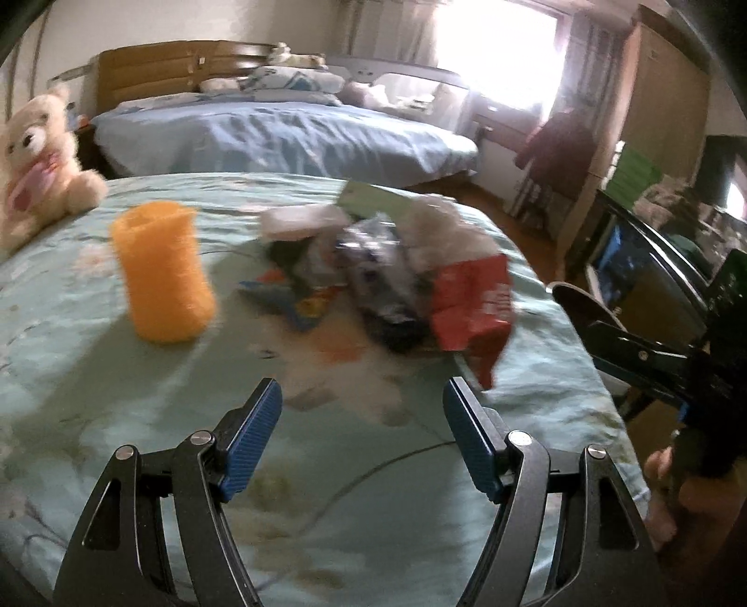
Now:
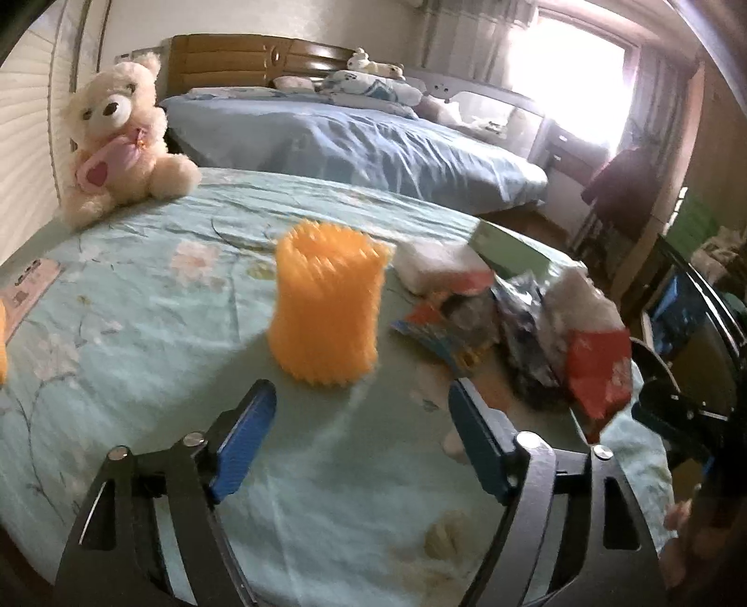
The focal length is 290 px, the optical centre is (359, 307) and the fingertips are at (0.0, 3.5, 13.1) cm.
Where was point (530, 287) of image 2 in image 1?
[375, 226]
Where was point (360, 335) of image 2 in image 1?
[182, 291]
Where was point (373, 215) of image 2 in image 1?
[255, 196]
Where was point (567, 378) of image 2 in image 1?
[429, 314]
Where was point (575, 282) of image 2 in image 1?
[434, 216]
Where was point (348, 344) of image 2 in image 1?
[173, 301]
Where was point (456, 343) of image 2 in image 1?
[299, 293]
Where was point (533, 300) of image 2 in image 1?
[383, 239]
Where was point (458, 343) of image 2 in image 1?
[298, 292]
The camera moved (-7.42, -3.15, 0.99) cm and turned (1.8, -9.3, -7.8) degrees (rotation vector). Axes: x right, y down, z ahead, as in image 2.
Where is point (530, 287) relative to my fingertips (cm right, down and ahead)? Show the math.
In image 1: (375, 226)
Lens distortion: too large to triangulate
Estimated depth ~ 19.2 cm
Right of the camera ~ 12.9 cm
Down from the camera ~ -1.5 cm
From the fingertips = (right, down, depth) - fingertips = (12.9, -1.5, 19.2) - (0.0, 3.5, 13.1) = (12.9, -5.0, 6.1) cm
Between the fingers? no
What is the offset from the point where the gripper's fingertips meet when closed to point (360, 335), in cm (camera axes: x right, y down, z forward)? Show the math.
In image 1: (182, 291)
Lens distortion: too large to triangulate
Estimated depth ~ 14.2 cm
Right of the camera = (x - centre x) * depth / focal length = (360 - 359) * 14.2 / 290 = 0.0 cm
Down from the camera = (y - centre y) * depth / focal length = (335 - 307) * 14.2 / 290 = 1.4 cm
From the fingertips = (right, down, depth) - fingertips = (0.0, 1.4, 14.2) - (0.0, 3.5, 13.1) = (0.0, -2.1, 1.1) cm
Between the fingers? no
